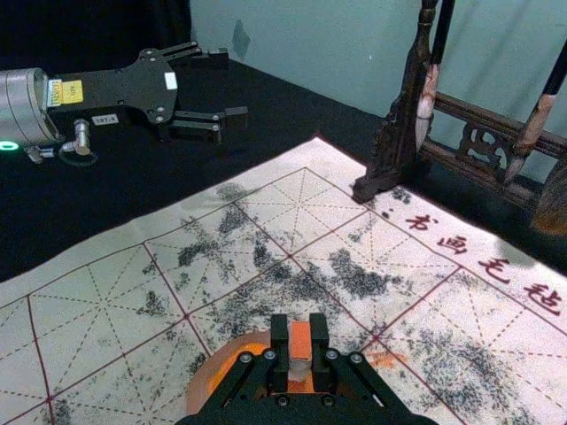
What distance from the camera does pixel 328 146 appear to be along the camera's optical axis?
43.5 centimetres

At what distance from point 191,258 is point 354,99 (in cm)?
34.1

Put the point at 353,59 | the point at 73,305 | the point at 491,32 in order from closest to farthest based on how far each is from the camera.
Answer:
1. the point at 73,305
2. the point at 491,32
3. the point at 353,59

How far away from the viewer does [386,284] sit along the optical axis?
27.4cm

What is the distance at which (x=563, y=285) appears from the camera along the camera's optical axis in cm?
25.8

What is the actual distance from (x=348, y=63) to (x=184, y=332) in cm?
41.5

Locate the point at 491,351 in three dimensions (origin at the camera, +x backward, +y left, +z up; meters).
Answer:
(-0.225, -0.137, -0.090)

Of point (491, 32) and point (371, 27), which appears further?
point (371, 27)

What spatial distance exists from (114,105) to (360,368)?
24.5cm

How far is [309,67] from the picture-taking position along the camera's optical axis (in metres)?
0.56

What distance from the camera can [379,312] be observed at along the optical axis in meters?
0.25

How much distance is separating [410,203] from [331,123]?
186 mm

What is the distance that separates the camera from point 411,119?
30.9 cm

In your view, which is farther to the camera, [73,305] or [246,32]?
[246,32]

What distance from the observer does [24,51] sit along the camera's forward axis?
0.68m

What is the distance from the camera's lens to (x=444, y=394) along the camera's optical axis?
0.21 m

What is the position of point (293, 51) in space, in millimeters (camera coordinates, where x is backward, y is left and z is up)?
(-570, -20, 264)
